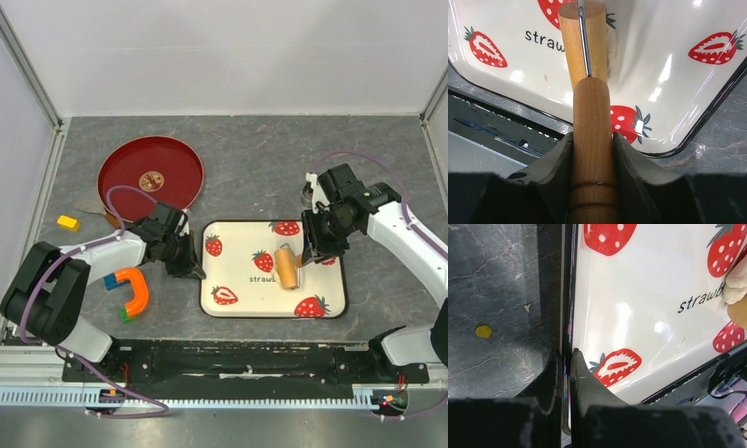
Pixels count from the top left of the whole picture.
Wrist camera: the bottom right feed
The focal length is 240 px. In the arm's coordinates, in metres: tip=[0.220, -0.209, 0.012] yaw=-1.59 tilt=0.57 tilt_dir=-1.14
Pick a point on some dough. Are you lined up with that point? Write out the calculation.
Dough: at (743, 276)
Going straight down, the gripper lands at: (562, 348)
Error right in the picture ≈ 0.175 m
Error up in the picture ≈ 0.017 m
Picture right, in the arm's axes = (cos(yaw), sin(yaw)) = (cos(-1.59), sin(-1.59)) = (-0.019, -1.000)
Picture up, in the arm's axes = (-sin(yaw), cos(yaw)) = (1.000, -0.019)
Move = error right × picture right + error up × picture up = 0.175 × (-0.019, -1.000) + 0.017 × (1.000, -0.019) = (0.014, -0.175) m
Target = tip + move = (0.220, -0.209) + (0.014, -0.175) = (0.234, -0.384) m
Length of the move = √(0.014² + (-0.175)²) = 0.176 m
Lined up (within 0.02 m)? 0.176 ≥ 0.02, so no
